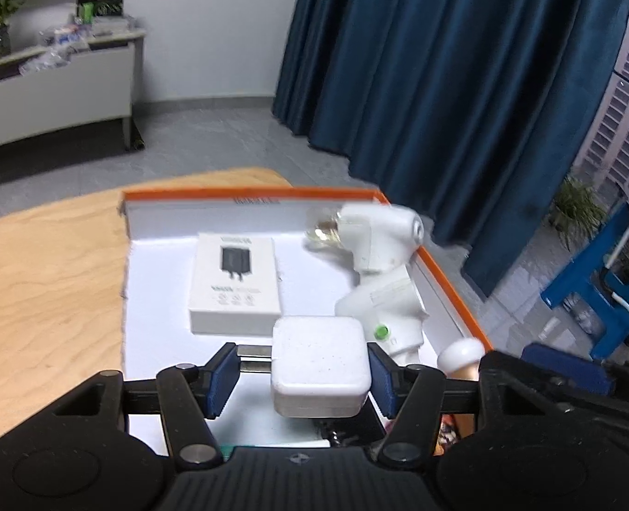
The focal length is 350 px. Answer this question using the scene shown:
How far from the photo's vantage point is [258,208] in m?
0.285

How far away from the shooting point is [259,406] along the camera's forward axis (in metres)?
0.188

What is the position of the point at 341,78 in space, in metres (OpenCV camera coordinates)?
(0.110, -0.689, 1.224)

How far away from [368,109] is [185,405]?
49.55 inches

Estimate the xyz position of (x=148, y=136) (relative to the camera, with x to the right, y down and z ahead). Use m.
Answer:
(-0.660, -0.485, 1.221)

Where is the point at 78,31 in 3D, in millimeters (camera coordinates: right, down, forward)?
(-798, -791, 794)

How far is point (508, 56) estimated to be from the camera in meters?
0.745

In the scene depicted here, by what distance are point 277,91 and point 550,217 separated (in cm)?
161.6

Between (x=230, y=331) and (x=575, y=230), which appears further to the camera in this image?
(x=575, y=230)

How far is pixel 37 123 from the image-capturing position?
752 millimetres

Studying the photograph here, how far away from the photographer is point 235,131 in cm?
140.9

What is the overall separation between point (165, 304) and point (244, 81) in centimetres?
161.5

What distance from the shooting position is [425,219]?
3.885 feet

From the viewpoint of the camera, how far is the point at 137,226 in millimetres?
255

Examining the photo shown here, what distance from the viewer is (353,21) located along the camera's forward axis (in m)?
1.071

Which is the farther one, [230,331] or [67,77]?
[67,77]

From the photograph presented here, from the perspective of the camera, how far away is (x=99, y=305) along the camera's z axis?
8.35 inches

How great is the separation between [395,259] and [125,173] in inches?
41.59

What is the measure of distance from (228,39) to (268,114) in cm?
45.2

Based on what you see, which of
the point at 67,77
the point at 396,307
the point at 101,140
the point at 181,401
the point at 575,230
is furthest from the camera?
the point at 575,230

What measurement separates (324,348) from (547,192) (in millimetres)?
847

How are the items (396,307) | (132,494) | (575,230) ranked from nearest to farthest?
(132,494) → (396,307) → (575,230)
